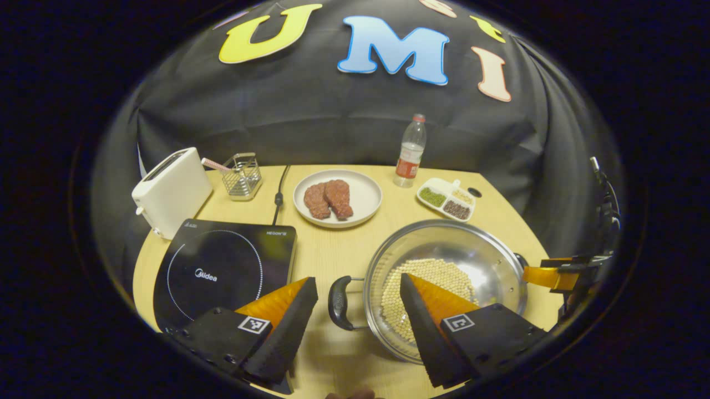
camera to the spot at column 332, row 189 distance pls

Somewhere near 43.1 centimetres.

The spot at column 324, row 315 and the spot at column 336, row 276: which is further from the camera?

The spot at column 336, row 276 lies farther out.

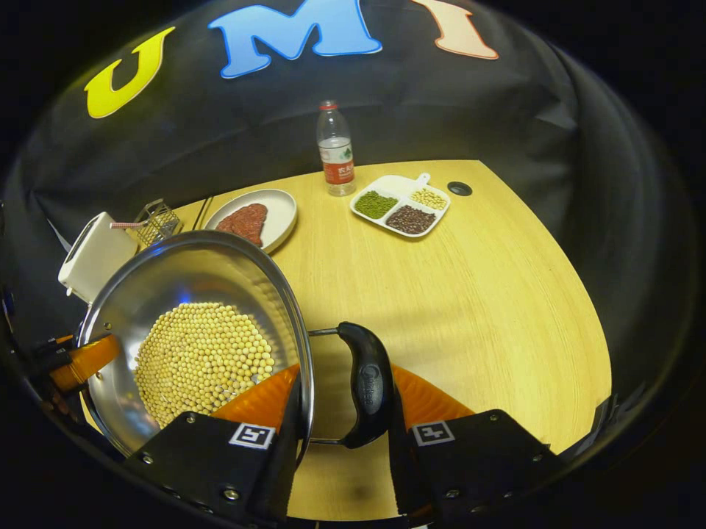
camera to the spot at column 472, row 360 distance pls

Somewhere near 23.7 centimetres.

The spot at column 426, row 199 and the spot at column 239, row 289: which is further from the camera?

The spot at column 426, row 199 lies farther out.

